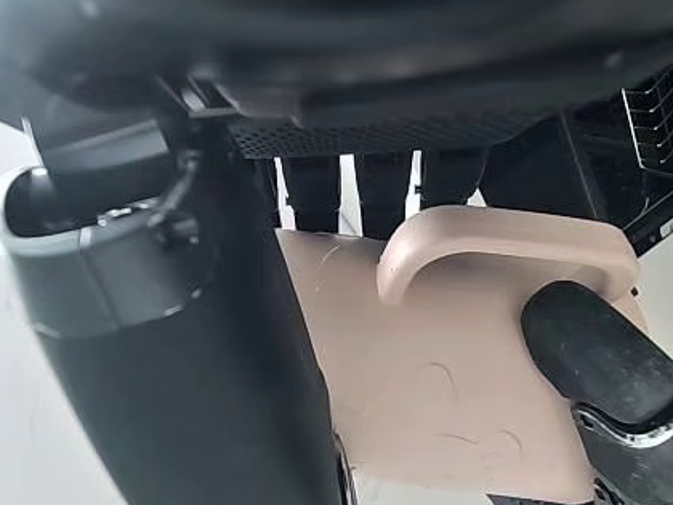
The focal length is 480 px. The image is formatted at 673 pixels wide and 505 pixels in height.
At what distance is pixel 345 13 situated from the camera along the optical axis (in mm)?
45

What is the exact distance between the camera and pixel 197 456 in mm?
66

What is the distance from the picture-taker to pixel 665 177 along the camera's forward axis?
504mm

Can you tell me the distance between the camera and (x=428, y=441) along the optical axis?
0.406 ft

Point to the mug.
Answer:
(455,396)

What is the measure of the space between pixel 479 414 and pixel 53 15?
122 millimetres

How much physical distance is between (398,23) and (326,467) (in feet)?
0.218

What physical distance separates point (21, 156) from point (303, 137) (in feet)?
2.593

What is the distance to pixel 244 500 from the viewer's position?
0.231 ft

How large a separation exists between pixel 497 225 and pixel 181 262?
0.088 m

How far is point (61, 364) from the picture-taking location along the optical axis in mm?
60

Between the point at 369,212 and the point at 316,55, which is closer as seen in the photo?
the point at 316,55

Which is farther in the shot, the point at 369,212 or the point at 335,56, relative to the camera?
the point at 369,212

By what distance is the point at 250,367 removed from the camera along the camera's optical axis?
6.4 cm

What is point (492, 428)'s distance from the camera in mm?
128

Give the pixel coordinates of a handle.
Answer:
(495, 249)

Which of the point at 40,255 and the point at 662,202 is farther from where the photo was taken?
the point at 662,202

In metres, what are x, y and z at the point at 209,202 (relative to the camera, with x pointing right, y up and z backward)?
(-0.015, 0.006, -0.058)

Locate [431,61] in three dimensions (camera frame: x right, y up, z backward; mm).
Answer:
(9, 18, -48)
